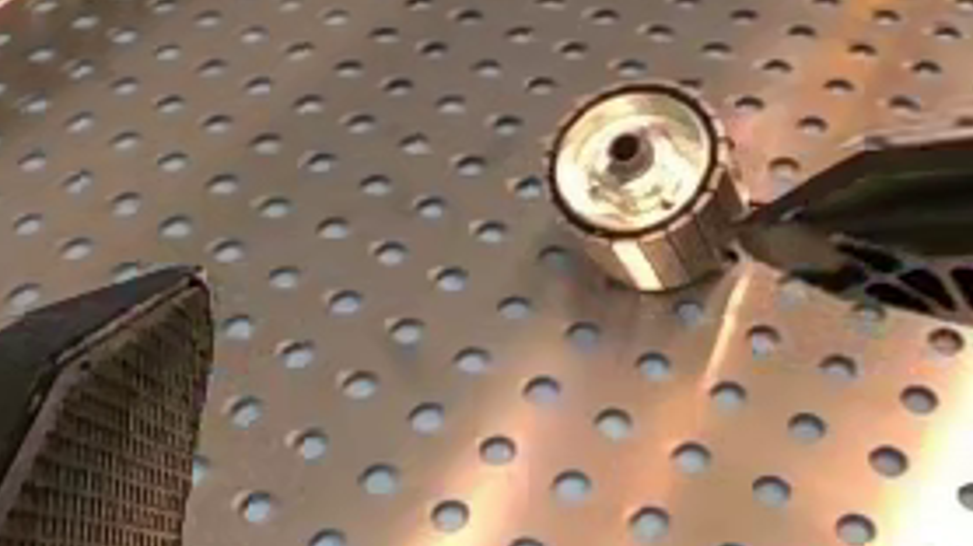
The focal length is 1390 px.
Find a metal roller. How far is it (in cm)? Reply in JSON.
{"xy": [649, 201], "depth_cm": 26.7}
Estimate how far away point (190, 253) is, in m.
0.286
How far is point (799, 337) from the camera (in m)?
0.254
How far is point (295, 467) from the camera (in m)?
0.243
